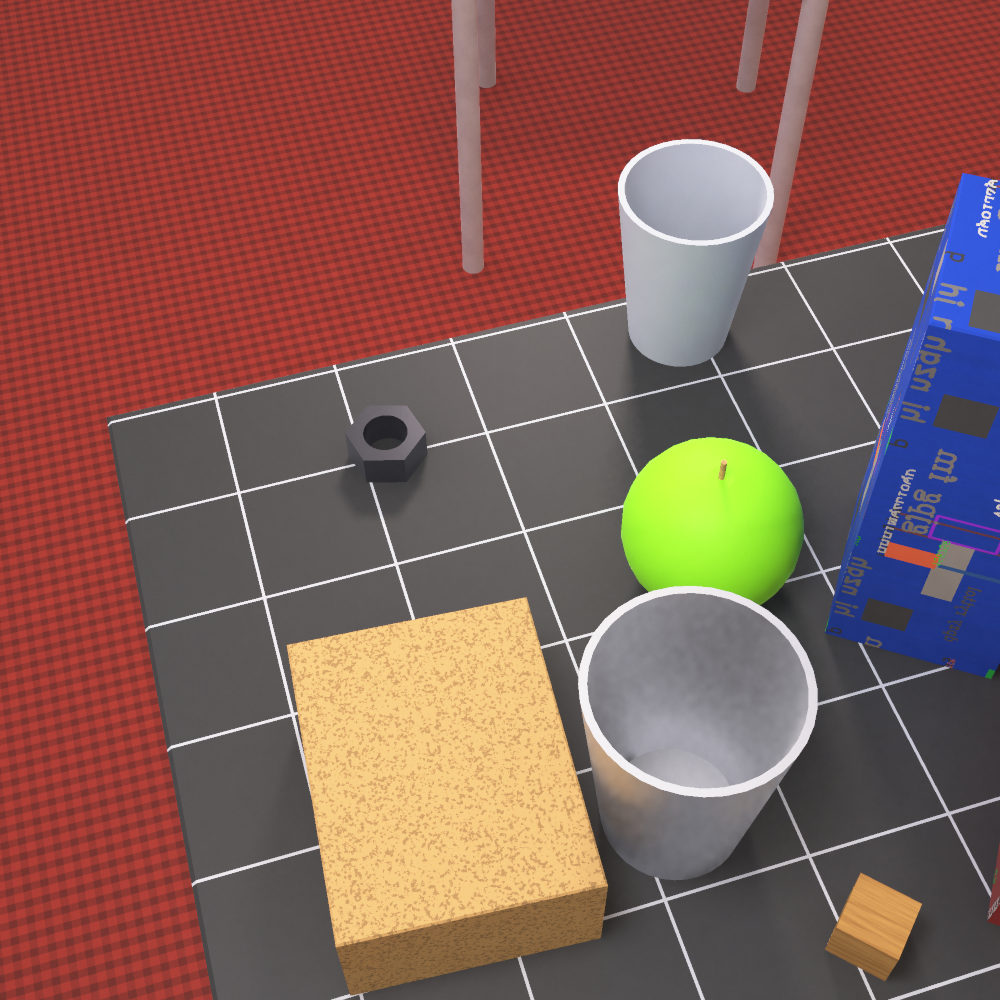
1. If I'm looking through this camera, how far away is the box located at <444, 796>? Use centimetres.
Maybe 51.4 centimetres.
2. Give your best guess for how wide the nut located at <383, 428> is. Use centimetres.
Looks like 3.6 centimetres.
3. will need to grip the cup located at <691, 723>, how wide is it
Use centimetres.
I'd put it at 7.7 centimetres.
4. Give me the width of the box located at <444, 796>, please. Use centimetres.
Somewhere near 9.4 centimetres.
5. Q: distance between the nut located at <383, 428> and the box located at <444, 796>? Use centimetres.
Close to 21.4 centimetres.
